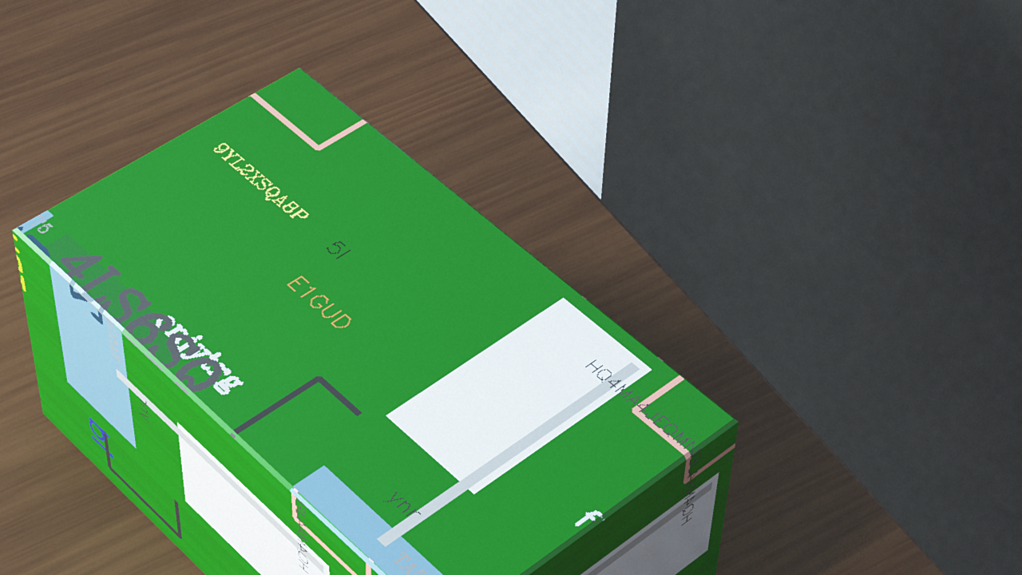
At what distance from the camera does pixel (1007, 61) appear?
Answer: about 103.8 centimeters
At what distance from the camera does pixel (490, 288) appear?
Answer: about 52.5 centimeters
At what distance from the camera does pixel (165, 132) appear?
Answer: about 64.4 centimeters
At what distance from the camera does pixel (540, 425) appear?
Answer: about 50.0 centimeters
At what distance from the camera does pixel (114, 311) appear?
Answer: about 51.7 centimeters
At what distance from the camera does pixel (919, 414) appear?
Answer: about 120.9 centimeters
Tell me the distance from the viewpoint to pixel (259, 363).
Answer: about 50.9 centimeters
